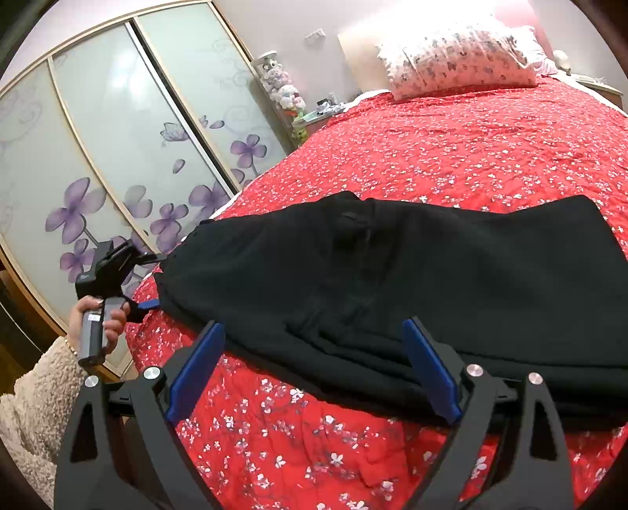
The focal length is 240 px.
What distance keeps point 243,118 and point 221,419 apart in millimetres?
2130

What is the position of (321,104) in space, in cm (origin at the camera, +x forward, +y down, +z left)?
(167.3, -120.5, -5.3)

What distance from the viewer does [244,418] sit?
148 millimetres

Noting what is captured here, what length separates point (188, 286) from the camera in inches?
11.54

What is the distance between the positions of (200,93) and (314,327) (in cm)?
202.1

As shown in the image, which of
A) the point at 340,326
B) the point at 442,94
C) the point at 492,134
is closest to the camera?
the point at 340,326

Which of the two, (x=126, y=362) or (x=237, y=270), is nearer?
(x=237, y=270)

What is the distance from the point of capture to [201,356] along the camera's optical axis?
0.284 feet

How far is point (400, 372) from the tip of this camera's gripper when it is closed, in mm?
61

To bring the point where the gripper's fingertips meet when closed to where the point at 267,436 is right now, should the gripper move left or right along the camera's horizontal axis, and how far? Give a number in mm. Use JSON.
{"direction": "left", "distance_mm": 33}

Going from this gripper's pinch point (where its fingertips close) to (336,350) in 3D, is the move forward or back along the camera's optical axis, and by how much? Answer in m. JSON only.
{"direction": "forward", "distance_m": 0.033}

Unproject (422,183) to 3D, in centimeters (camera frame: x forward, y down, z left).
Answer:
(31.6, -10.3, -15.6)

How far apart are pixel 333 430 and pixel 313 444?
1.6cm

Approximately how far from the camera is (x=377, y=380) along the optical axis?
5.09 inches

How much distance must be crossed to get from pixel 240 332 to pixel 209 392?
0.224ft

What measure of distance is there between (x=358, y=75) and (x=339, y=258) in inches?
69.61

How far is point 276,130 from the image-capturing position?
2.049m

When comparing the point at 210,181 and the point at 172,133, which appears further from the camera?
the point at 210,181

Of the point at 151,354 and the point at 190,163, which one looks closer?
the point at 151,354

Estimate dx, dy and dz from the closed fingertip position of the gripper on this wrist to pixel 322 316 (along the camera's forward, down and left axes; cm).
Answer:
(6.1, 1.2, -0.5)

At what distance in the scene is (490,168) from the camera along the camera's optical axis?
0.266 m

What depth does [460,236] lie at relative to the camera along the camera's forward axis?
171 mm

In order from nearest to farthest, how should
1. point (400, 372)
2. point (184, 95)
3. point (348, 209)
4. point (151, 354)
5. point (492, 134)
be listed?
point (400, 372)
point (348, 209)
point (151, 354)
point (492, 134)
point (184, 95)

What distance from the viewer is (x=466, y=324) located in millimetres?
136

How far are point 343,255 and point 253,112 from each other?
212.1 cm

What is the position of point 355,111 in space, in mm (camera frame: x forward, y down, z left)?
(1063, -730, -207)

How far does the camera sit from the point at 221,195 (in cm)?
172.3
